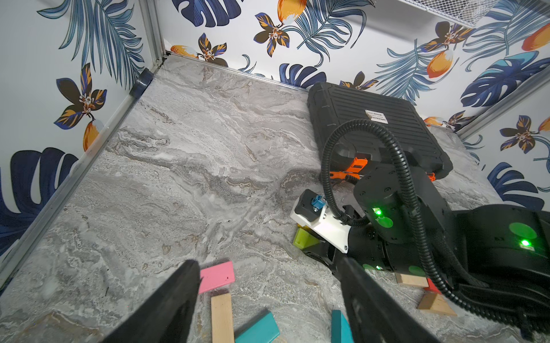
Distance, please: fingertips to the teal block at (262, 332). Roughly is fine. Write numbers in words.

twenty-six centimetres

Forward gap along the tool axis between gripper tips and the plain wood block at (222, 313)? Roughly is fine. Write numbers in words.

nine centimetres

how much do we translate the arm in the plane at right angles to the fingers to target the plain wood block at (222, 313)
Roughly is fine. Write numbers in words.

left by seven centimetres, then down by twenty-two centimetres

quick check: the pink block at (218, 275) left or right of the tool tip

left

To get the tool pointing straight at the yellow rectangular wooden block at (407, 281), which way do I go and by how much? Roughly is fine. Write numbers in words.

right by twenty-seven centimetres, then down by twenty-eight centimetres

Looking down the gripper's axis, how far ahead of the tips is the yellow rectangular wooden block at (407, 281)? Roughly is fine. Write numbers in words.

seventeen centimetres

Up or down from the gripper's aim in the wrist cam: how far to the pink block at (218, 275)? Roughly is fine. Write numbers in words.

down by twenty centimetres

